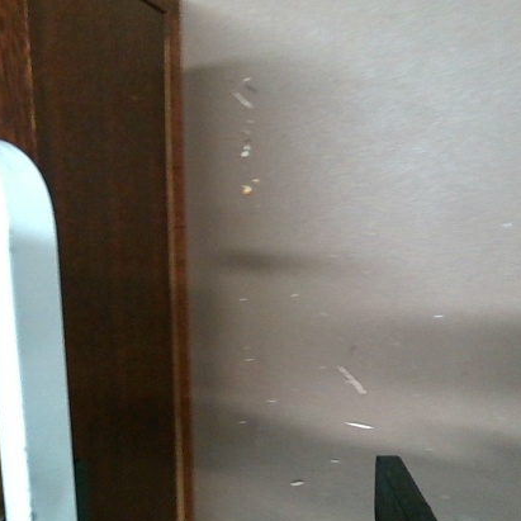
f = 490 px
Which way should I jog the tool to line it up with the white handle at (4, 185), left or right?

Left.

